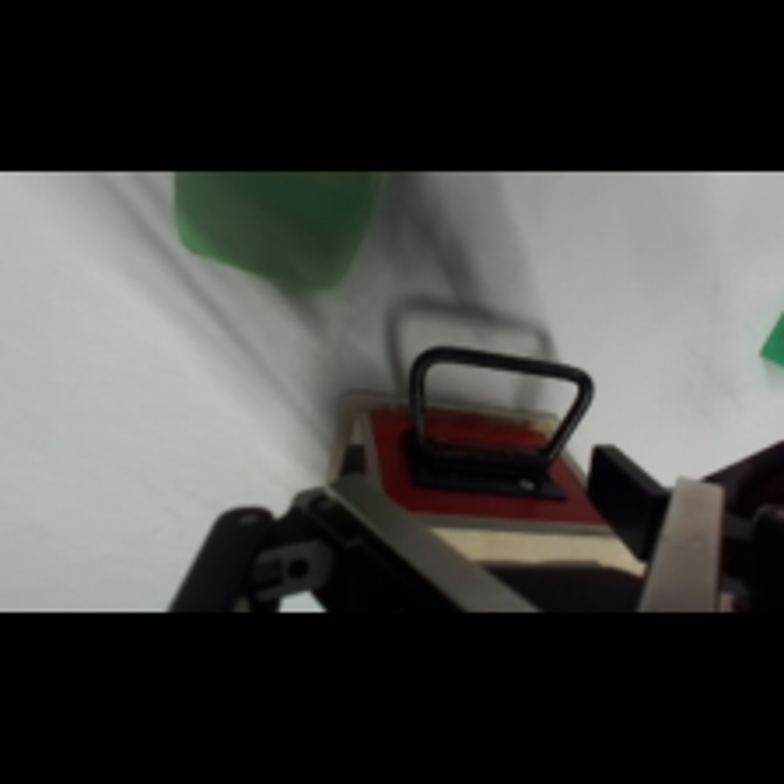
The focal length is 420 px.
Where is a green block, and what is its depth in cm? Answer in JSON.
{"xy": [295, 229], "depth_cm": 18.0}
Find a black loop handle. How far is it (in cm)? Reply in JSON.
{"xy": [544, 460], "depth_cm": 23.8}
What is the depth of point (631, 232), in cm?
23.9
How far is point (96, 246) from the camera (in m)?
0.207
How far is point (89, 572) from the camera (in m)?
0.310
